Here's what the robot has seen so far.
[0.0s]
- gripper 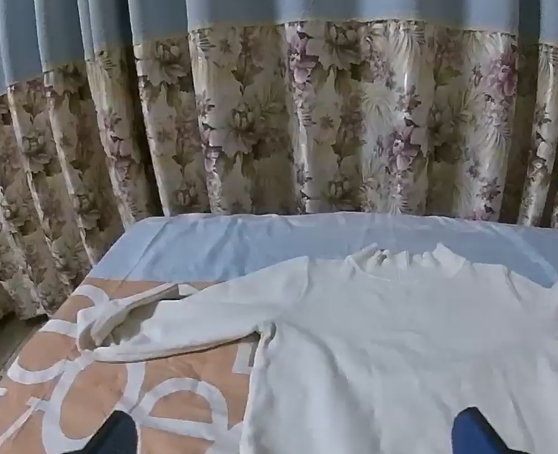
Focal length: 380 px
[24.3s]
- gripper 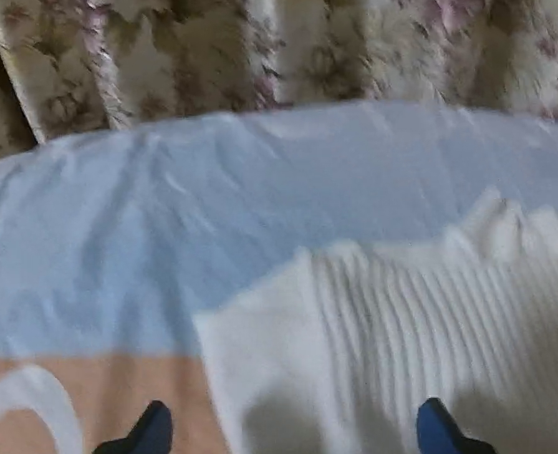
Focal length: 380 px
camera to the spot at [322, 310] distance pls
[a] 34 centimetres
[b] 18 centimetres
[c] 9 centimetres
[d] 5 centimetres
b
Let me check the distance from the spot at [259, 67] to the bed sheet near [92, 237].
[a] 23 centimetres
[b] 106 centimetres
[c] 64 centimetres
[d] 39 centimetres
d
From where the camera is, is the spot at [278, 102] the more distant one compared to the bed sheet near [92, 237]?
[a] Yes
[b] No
a
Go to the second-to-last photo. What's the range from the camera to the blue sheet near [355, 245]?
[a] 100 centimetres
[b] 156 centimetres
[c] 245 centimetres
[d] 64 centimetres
d
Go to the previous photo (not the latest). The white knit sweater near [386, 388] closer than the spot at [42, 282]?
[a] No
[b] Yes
b
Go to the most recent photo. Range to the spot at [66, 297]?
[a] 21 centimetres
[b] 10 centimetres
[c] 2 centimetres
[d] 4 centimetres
a
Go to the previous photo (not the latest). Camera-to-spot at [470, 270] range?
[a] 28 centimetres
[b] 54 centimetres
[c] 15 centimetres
b
